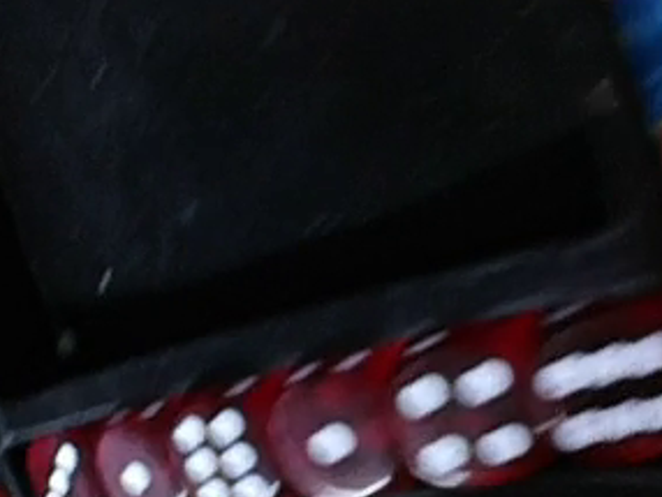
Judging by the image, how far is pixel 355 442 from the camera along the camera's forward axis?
85mm

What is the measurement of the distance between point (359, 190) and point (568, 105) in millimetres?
27

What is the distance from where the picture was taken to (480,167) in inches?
3.45

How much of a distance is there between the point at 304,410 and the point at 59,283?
0.175ft

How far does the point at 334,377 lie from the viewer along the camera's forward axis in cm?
8.7

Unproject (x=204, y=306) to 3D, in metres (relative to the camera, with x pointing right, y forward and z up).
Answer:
(-0.018, 0.108, -0.008)

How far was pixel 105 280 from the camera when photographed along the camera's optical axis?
0.116m

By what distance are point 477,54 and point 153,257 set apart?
0.054m

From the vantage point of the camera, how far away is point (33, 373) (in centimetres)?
11.7

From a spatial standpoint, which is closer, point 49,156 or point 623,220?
point 623,220

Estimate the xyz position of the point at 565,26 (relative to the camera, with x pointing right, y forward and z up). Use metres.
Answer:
(0.024, 0.077, 0.023)

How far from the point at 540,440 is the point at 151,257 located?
6.1 cm

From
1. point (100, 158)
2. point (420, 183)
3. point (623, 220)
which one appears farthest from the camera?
point (100, 158)

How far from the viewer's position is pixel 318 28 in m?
0.093

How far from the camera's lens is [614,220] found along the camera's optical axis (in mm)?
67

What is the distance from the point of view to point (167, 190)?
0.107 m

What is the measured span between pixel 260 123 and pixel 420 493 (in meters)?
0.049

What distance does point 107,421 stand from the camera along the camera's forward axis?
0.106 metres

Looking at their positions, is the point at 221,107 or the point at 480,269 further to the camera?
the point at 221,107

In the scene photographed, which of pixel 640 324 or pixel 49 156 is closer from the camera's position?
pixel 640 324

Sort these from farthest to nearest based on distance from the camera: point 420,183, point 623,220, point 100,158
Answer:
1. point 100,158
2. point 420,183
3. point 623,220

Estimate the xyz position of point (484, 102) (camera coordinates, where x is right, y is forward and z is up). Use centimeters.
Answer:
(1.7, 8.6, 1.6)
